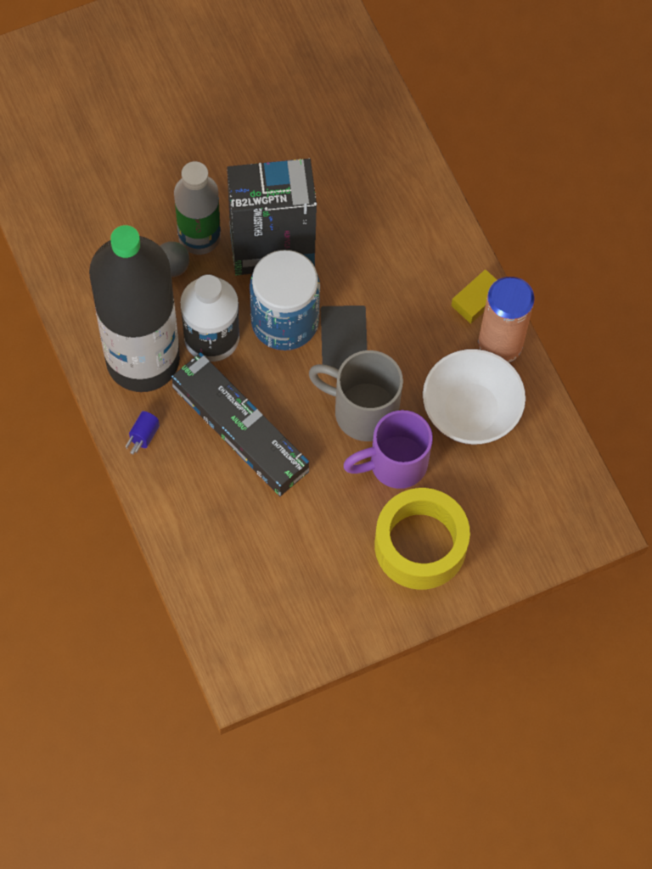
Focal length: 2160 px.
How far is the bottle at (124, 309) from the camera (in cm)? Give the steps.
Real size: about 8.5 cm
Endpoints: (97, 315), (173, 301)
Apparent size = sqrt((173 - 97)^2 + (315 - 301)^2) = 77 px
Distance = focal length * real size / apparent size = 2160 * 8.5 / 77 = 238.4 cm
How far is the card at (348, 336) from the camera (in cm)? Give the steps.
Real size: about 5.3 cm
Endpoints: (322, 338), (366, 336)
Apparent size = sqrt((366 - 322)^2 + (338 - 336)^2) = 44 px
Distance = focal length * real size / apparent size = 2160 * 5.3 / 44 = 260.2 cm
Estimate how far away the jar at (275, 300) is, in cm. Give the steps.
Real size: about 7.8 cm
Endpoints: (250, 300), (318, 300)
Apparent size = 318 - 250 = 68 px
Distance = focal length * real size / apparent size = 2160 * 7.8 / 68 = 247.8 cm
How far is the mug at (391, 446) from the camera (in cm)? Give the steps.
Real size: about 8.9 cm
Endpoints: (380, 480), (404, 410)
Apparent size = sqrt((404 - 380)^2 + (480 - 410)^2) = 74 px
Distance = focal length * real size / apparent size = 2160 * 8.9 / 74 = 259.8 cm
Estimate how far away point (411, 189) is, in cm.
264.9
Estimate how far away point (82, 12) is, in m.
2.735
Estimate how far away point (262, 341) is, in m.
2.559
